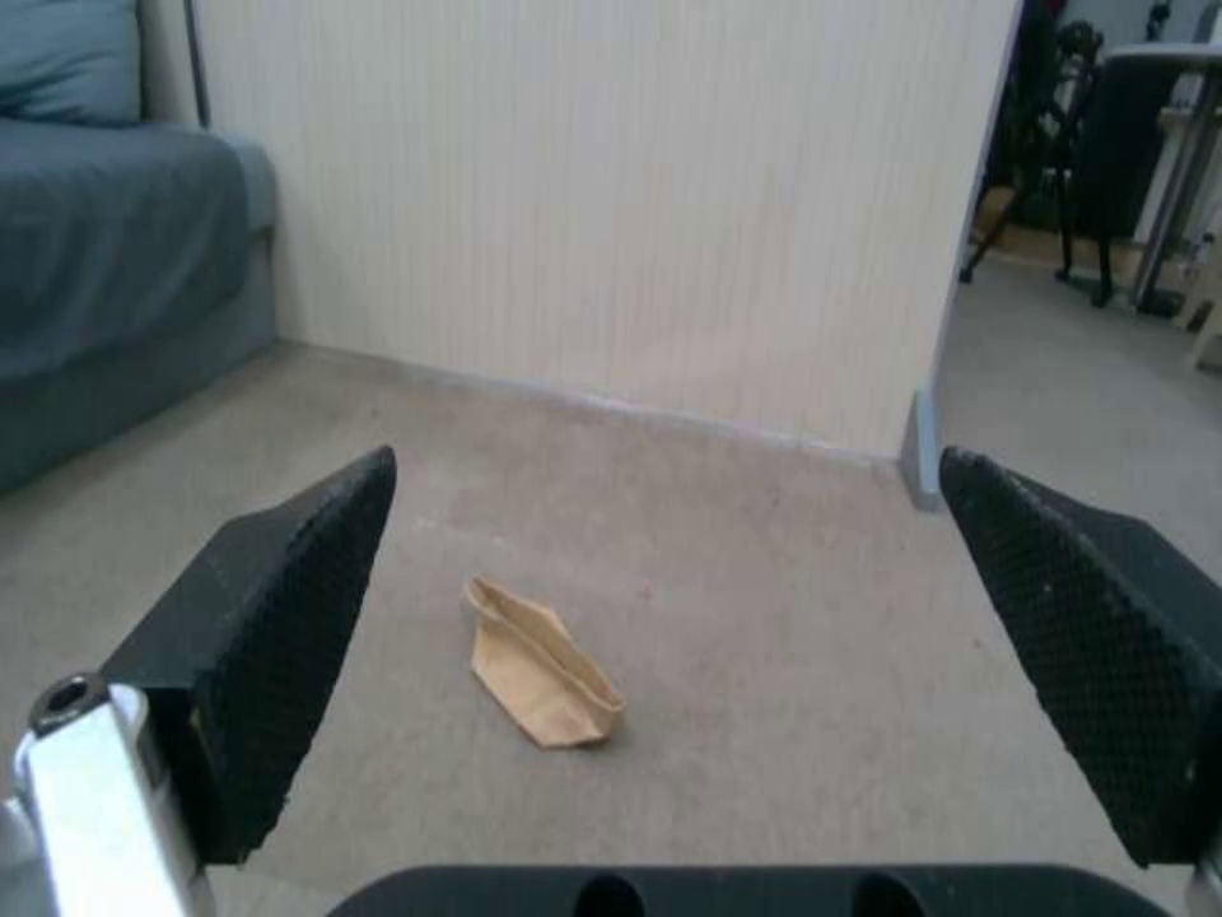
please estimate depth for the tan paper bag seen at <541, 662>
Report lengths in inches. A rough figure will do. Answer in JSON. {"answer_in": 24}
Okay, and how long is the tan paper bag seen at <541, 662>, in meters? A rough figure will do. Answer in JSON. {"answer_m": 0.20}
